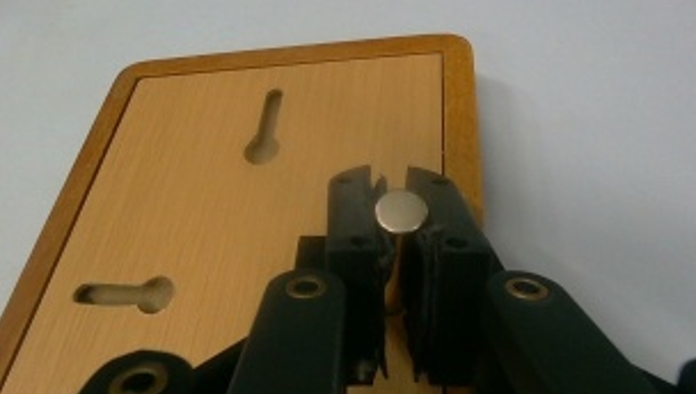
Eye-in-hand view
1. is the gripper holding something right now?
yes, it is
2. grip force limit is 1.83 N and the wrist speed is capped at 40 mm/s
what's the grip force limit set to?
the grip force limit is 1.83 N.
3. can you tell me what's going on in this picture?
a black gripper is holding a small round-headed silver metal piece over a wooden board with keyhole-shaped slots, on a pale surface.
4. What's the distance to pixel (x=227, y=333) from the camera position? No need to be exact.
around 9 centimeters
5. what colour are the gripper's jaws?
the jaws are black.
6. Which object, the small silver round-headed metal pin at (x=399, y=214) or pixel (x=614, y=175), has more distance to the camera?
pixel (x=614, y=175)
